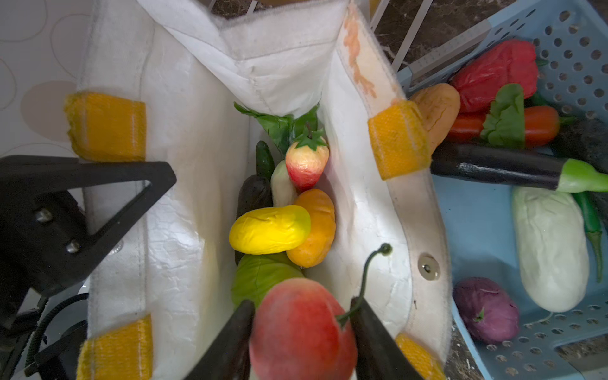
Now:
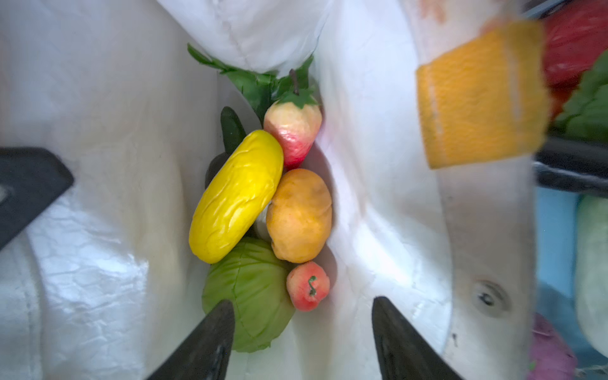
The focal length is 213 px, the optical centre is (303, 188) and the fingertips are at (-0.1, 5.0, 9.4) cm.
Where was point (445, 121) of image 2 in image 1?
[383, 150]
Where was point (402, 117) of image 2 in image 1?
[364, 148]
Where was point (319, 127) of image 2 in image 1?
[327, 160]
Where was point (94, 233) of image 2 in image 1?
[179, 215]
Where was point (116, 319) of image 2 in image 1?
[185, 276]
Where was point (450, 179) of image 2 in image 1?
[393, 185]
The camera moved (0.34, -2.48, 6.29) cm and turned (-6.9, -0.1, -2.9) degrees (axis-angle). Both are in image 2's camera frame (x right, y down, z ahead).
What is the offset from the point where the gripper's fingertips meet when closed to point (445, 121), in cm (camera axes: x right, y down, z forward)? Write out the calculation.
Same point in image 1: (383, 150)
Lens distortion: small
Without the rotation = (383, 150) rotated by (6.9, 0.1, 2.9) degrees = (388, 127)
Shift in x = 388 - 445 = -57 px
Pixels from centre = 388 - 303 = 85 px
Depth = (focal length × move right - pixels from centre × move ahead) / shift = (213 × 0.34 - 85 × 6.29) / (-57) = (72.42 - 534.65) / (-57) = -462.23 / (-57) = 8.1 cm
Right of the camera ≈ 5.4 cm
Down from the camera ≈ -2.4 cm
Offset = (right, down, depth) - fingertips = (5.4, -2.4, 8.1) - (-0.1, 5.0, 9.4) = (5.5, -7.4, -1.3) cm
Between the fingers? no
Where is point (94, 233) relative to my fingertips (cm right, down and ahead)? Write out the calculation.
Same point in image 1: (179, 215)
Lens distortion: small
Without the rotation = (179, 215) rotated by (6.9, 0.1, 2.9) degrees = (180, 183)
Shift in x = 180 - 94 = 86 px
Pixels from centre = 180 - 303 = -123 px
Depth = (focal length × move right - pixels from centre × move ahead) / shift = (213 × 0.34 - (-123) × 6.29) / 86 = (72.42 - (-773.67)) / 86 = 846.09 / 86 = 9.8 cm
Right of the camera = (x - centre x) × depth / focal length = (94 - 303) × 9.8 / 213 = -9.6 cm
Down from the camera = (y - centre y) × depth / focal length = (233 - 188) × 9.8 / 213 = 2.1 cm
Offset = (right, down, depth) - fingertips = (-9.6, 2.1, 9.8) - (-0.1, 5.0, 9.4) = (-9.5, -2.9, 0.4) cm
Between the fingers? no
